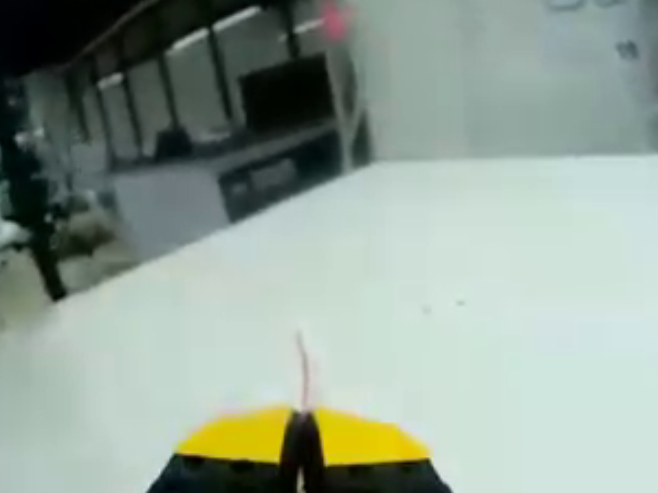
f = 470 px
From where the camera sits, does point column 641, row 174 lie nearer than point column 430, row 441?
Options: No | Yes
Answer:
No
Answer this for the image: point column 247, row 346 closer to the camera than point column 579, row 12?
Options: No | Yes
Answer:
Yes
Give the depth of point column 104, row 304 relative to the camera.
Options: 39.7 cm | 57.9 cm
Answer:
57.9 cm
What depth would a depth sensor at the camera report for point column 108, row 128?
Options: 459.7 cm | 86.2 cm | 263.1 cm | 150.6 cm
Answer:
459.7 cm
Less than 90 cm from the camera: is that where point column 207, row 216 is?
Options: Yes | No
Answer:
No
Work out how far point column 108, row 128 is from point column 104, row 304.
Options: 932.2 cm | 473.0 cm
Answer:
473.0 cm
